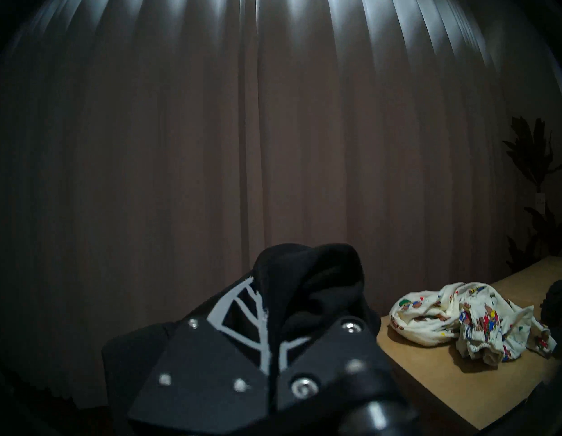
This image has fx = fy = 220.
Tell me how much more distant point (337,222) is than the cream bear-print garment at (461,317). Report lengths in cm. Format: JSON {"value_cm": 68.8}
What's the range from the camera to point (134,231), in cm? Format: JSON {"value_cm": 80.3}
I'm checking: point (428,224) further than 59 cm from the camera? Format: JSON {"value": true}
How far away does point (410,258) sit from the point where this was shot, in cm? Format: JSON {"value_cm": 108.7}
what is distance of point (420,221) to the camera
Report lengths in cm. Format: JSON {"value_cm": 108.6}
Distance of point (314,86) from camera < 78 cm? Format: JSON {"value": false}
